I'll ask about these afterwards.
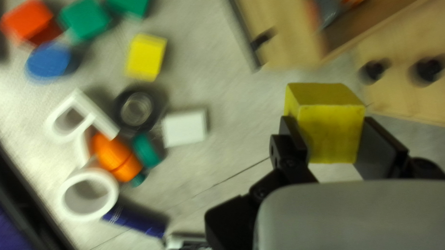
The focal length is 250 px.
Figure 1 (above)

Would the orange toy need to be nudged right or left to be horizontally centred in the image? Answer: Right.
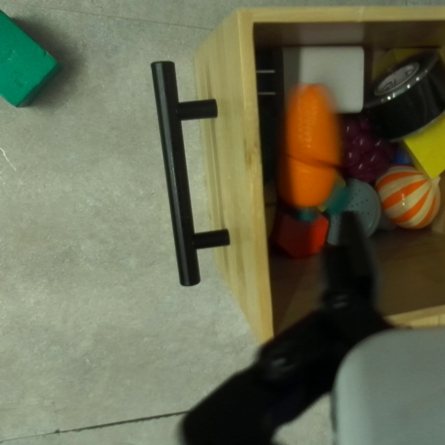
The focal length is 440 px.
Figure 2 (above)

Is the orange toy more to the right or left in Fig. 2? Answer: Right.
